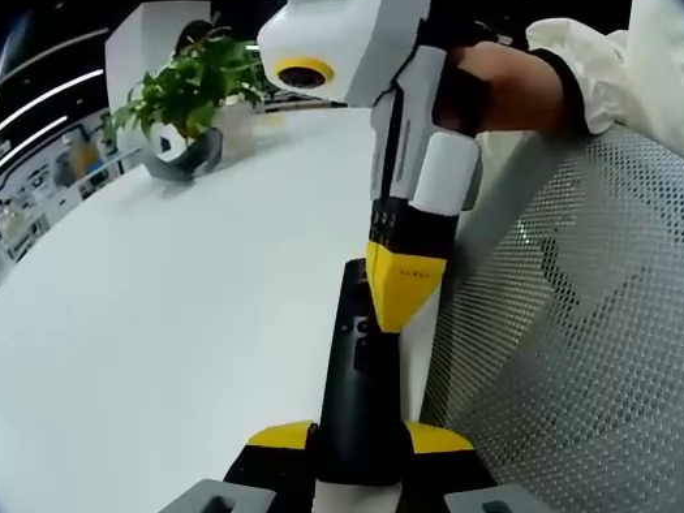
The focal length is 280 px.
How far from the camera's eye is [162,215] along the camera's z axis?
0.36m

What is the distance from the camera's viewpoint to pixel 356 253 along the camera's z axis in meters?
0.24

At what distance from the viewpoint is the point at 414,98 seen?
0.287ft

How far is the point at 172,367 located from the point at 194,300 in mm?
66

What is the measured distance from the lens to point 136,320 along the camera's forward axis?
0.19 metres

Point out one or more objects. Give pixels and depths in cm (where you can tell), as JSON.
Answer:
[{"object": "black remote control", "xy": [357, 354], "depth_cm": 13.5}, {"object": "potted green plant", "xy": [192, 91], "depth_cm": 42.9}, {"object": "white table", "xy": [153, 328], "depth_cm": 18.2}, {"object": "white mesh chair", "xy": [609, 341]}]

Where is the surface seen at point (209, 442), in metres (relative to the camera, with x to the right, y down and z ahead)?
(-0.076, 0.099, 0.114)

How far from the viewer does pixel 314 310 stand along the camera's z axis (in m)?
0.19

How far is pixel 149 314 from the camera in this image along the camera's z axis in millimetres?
195

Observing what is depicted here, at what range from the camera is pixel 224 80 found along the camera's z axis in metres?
0.45

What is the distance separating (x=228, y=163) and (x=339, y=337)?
521mm

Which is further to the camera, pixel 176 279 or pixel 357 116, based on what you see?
pixel 357 116

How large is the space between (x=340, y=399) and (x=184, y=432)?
9.9 cm

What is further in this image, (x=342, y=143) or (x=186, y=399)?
(x=342, y=143)

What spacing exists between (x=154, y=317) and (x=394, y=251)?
0.21 meters

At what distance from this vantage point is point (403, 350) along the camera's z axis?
15.4 centimetres

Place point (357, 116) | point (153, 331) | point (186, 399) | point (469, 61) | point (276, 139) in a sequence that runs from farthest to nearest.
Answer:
point (357, 116) > point (276, 139) > point (153, 331) > point (186, 399) > point (469, 61)

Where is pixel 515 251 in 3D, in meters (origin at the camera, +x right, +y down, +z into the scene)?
(0.110, -0.005, 0.151)
